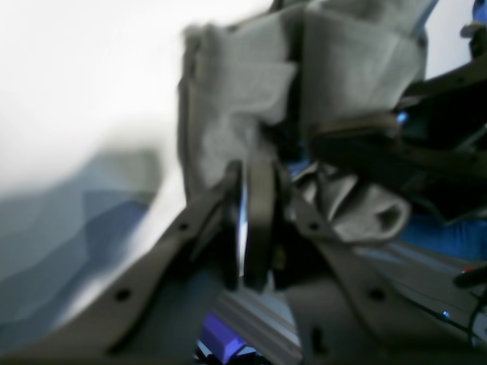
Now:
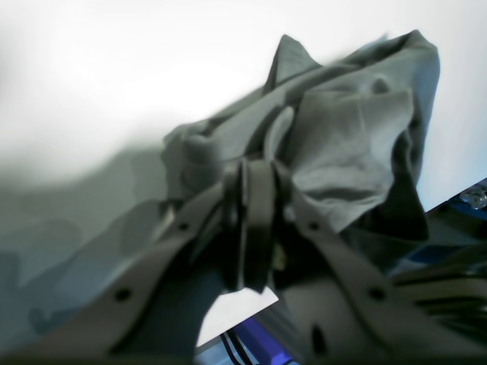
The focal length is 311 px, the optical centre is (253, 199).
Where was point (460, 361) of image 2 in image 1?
on the gripper
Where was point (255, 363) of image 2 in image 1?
[207, 353]
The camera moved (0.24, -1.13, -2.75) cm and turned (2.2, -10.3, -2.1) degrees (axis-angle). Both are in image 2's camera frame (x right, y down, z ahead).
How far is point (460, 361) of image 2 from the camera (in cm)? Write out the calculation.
Same point in image 1: it moves with the camera, so can't triangulate
Depth ≈ 4.3 cm
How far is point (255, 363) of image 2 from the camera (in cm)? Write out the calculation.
Same point in image 1: (207, 353)
Lens distortion: small
Corrected for the turn = (207, 353) rotated by (-2.2, 10.3, 2.1) degrees = (257, 365)
Disparity in x = 257 - 255 = 2 px, too small to triangulate
Depth ≈ 47.7 cm
